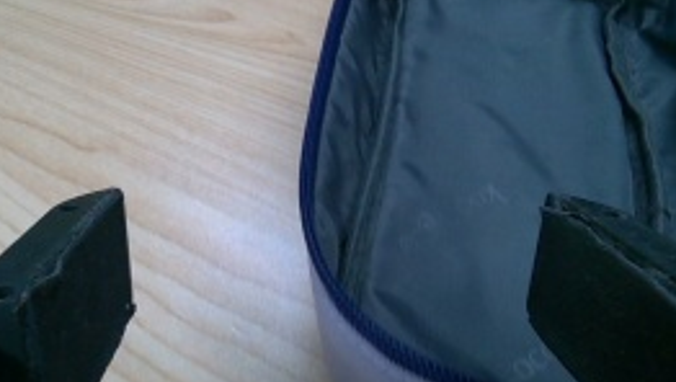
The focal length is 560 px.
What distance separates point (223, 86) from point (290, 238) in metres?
0.083

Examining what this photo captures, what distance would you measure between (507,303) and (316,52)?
137 millimetres

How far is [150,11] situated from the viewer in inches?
10.64

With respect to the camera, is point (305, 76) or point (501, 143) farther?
point (305, 76)

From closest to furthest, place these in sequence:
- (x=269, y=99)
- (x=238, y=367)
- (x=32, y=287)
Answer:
(x=32, y=287)
(x=238, y=367)
(x=269, y=99)

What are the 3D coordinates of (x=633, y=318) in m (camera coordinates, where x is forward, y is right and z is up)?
(0.077, 0.039, -0.017)

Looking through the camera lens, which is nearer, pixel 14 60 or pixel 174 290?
pixel 174 290

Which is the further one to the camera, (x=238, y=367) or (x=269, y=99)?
(x=269, y=99)

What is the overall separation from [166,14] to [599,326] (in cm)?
24.5

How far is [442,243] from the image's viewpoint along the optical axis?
0.614 ft

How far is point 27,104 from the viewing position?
9.17 inches

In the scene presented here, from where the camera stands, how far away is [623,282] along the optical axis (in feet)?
0.259

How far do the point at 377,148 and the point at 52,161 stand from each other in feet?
0.421

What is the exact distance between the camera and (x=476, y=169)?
20.6cm

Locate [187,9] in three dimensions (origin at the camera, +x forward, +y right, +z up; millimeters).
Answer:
(271, -74, 89)

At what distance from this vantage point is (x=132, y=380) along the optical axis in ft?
0.537

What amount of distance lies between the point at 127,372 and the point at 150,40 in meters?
0.159

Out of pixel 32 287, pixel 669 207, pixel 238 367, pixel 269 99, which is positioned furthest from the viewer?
pixel 269 99

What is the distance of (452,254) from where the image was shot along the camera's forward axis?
0.185 meters

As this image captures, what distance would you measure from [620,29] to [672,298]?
8.21 inches

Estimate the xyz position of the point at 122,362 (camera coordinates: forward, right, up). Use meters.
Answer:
(0.167, -0.067, -0.053)

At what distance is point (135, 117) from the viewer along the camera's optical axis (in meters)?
0.229

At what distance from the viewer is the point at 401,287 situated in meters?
0.177
